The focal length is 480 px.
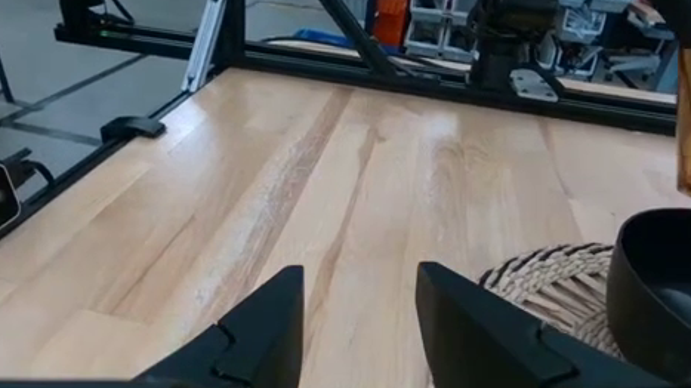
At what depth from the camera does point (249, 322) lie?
0.073 metres

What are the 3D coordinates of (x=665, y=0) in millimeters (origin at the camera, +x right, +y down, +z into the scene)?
(234, -142, 369)

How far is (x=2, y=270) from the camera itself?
295mm

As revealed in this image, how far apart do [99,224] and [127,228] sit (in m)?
0.023

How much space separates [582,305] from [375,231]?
15.1 centimetres

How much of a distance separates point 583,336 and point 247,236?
23.4 cm

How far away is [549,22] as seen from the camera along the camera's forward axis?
22.96 inches

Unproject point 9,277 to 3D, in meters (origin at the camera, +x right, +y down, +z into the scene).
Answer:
(-0.216, 0.054, 0.291)

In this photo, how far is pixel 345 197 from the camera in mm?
419

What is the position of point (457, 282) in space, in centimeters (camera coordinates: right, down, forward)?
(2.2, 1.7, 9.4)

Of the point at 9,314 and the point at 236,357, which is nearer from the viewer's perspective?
the point at 236,357

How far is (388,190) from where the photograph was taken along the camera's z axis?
0.439 metres

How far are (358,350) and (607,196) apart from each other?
1.056 feet

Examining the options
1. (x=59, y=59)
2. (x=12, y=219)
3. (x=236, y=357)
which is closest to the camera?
(x=236, y=357)

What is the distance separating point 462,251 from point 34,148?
7.688 feet

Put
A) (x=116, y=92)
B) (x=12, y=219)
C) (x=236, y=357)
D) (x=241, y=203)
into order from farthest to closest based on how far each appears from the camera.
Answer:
(x=116, y=92) → (x=241, y=203) → (x=12, y=219) → (x=236, y=357)

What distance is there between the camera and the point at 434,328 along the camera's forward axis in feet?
0.308

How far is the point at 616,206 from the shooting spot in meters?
0.458

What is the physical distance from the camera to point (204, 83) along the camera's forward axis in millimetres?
621

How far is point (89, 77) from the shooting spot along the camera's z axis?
292.3 cm

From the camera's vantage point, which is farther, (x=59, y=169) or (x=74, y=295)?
(x=59, y=169)

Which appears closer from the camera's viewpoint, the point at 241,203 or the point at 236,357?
the point at 236,357

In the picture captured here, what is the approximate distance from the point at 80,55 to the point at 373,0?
7.021 feet
